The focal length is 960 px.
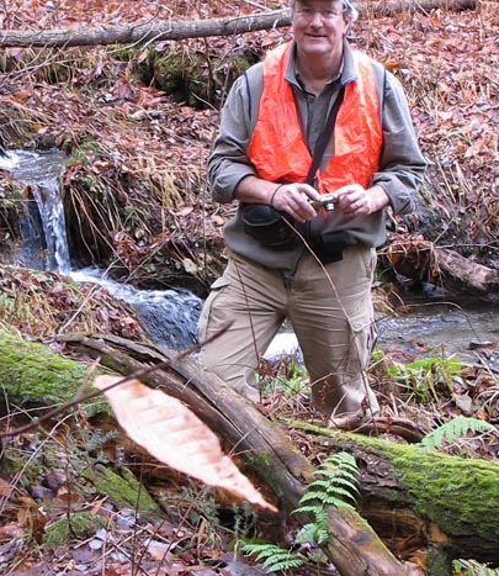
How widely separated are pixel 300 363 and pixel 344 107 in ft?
11.4

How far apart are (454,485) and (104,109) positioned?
25.9 feet

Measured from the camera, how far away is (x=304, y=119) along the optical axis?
462 cm

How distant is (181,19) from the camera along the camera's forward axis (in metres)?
11.7

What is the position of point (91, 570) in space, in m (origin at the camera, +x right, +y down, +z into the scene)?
(-0.57, 1.02, 3.49)

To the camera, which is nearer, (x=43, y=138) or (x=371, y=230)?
(x=371, y=230)

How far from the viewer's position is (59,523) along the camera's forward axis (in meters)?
3.74

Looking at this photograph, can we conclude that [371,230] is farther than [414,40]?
No

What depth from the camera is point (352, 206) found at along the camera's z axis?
441cm

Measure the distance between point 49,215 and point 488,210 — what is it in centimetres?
445

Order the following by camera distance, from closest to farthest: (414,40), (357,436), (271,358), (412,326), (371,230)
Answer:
1. (357,436)
2. (371,230)
3. (271,358)
4. (412,326)
5. (414,40)

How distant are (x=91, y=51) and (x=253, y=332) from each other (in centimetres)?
750

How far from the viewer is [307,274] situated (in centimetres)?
474

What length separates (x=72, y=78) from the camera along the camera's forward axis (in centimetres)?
1091

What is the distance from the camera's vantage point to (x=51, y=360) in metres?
4.35

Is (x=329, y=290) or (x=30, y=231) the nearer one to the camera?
(x=329, y=290)

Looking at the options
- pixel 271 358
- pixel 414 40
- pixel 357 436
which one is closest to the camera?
pixel 357 436

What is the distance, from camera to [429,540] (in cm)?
354

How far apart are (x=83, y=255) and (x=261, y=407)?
5162mm

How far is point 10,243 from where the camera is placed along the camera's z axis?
8.39 m

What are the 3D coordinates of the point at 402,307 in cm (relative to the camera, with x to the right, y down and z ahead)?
(148, 19, 927)

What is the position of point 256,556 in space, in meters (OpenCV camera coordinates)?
(0.03, 1.04, 3.74)

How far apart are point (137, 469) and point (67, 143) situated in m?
6.11
